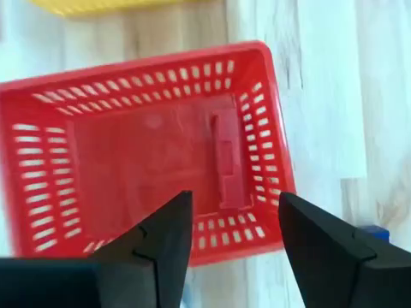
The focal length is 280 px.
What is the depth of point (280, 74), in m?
0.21
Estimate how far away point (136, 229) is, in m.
0.07
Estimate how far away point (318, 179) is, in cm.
20.7
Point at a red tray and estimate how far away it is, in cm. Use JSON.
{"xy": [40, 145], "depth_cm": 17.3}
